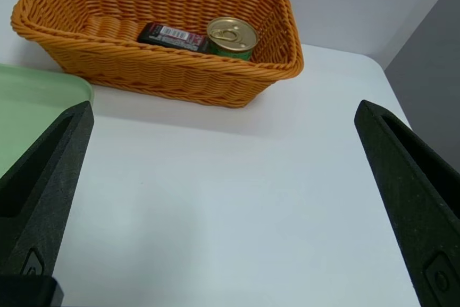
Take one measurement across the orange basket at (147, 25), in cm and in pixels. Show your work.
True span: about 29.3 cm
Edges: (18, 1), (301, 55)
Span in the image = sqrt((301 - 18)^2 + (55 - 1)^2) = 288 px
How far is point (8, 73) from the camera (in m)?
0.387
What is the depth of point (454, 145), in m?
0.745
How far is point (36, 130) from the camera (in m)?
0.346
